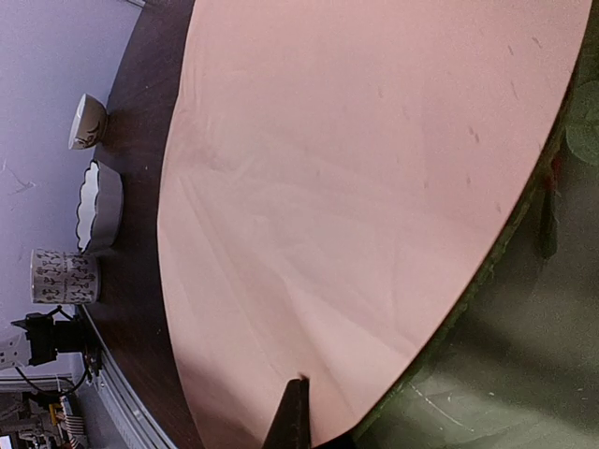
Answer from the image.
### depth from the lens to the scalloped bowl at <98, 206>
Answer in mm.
354 millimetres.

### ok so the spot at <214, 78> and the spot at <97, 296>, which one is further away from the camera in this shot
The spot at <97, 296>.

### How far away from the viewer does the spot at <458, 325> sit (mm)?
120 millimetres.

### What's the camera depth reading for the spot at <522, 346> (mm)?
100 millimetres.

